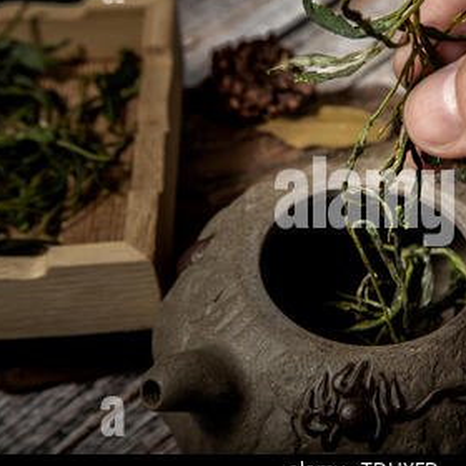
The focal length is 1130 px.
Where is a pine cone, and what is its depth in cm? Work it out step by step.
Location: (255, 80)
Endpoints: (212, 57), (303, 102)
Size in pixels = √((303 − 212)² + (102 − 57)²) = 102 px
True size ≈ 3.8 cm
Depth = focal length × true size / size in pixels = 1130 × 3.8 / 102 = 42.1 cm
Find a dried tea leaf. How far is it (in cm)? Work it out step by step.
Location: (320, 127)
Endpoints: (260, 128), (366, 120)
Size in pixels = √((366 − 260)² + (128 − 120)²) = 106 px
True size ≈ 4.0 cm
Depth = focal length × true size / size in pixels = 1130 × 4.0 / 106 = 42.6 cm
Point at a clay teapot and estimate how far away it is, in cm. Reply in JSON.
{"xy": [358, 386], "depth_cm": 27.9}
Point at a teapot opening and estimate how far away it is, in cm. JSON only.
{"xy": [340, 273], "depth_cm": 34.0}
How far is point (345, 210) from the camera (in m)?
0.316
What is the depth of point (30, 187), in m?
0.397
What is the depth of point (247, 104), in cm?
42.0
